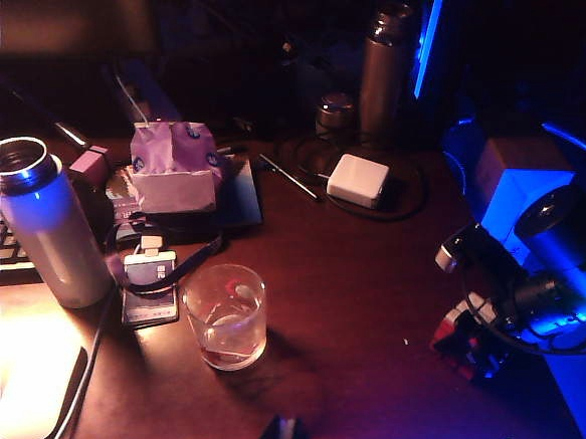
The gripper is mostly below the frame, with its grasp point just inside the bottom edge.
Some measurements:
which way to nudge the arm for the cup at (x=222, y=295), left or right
Confirmed: left.
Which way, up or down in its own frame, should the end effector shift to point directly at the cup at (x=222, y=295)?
It's down.
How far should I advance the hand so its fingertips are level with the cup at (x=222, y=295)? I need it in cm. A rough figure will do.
Roughly 35 cm.
